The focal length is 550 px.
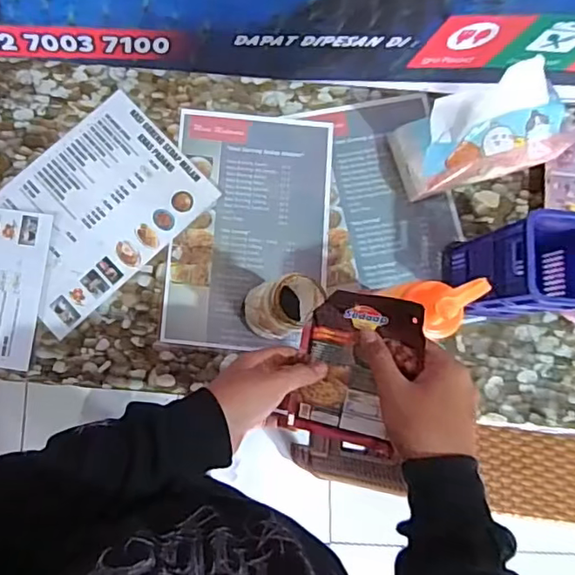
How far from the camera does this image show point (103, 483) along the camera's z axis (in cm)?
41.1

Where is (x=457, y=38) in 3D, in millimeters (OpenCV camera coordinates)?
(372, -588, 1422)

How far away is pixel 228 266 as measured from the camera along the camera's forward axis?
2.432 feet

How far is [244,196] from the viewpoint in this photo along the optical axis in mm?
761

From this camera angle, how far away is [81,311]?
2.220 feet

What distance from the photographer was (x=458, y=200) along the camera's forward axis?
0.842m

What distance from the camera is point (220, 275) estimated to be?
2.415 ft

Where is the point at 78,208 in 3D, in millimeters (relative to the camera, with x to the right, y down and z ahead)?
(-285, -107, 694)

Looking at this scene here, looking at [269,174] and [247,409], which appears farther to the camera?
[269,174]

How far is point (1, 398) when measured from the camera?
1.384 metres

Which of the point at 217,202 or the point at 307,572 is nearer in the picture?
the point at 307,572

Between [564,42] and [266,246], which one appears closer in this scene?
[266,246]

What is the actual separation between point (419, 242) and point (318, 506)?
36.35 inches

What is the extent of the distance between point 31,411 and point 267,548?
1.149m

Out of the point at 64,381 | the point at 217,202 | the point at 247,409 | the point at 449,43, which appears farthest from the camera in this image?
the point at 449,43

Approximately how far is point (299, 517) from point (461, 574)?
1.123 meters

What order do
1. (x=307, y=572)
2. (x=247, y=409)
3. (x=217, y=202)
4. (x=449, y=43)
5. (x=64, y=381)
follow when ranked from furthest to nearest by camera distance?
(x=449, y=43) → (x=217, y=202) → (x=64, y=381) → (x=247, y=409) → (x=307, y=572)

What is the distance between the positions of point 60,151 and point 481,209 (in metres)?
0.587

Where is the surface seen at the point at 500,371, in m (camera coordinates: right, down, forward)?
(0.261, 0.110, 0.823)

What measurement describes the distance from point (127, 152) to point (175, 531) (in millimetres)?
510

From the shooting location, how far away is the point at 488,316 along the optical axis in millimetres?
832

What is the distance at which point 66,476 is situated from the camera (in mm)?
395

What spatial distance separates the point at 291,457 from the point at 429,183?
3.093ft
